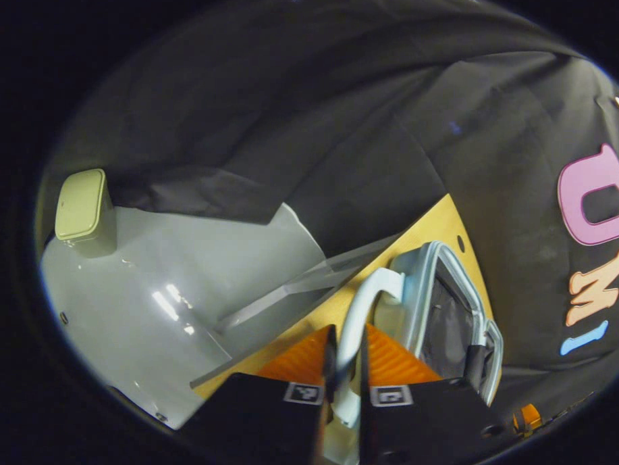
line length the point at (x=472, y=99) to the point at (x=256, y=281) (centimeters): 108.0
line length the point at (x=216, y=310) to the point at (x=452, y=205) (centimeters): 96.2
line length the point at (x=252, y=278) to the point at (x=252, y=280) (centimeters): 1.3
